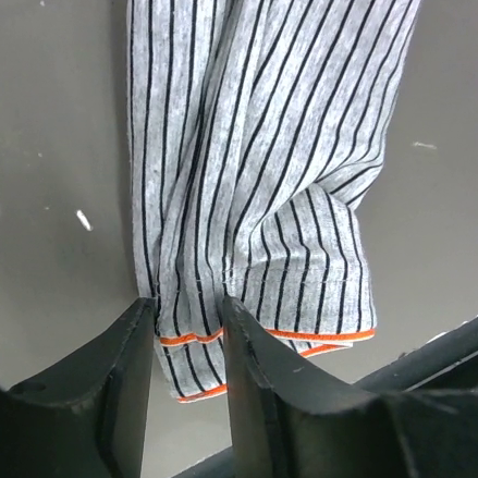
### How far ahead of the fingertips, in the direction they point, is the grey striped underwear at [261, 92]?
47 millimeters

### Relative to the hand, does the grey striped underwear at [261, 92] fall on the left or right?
right

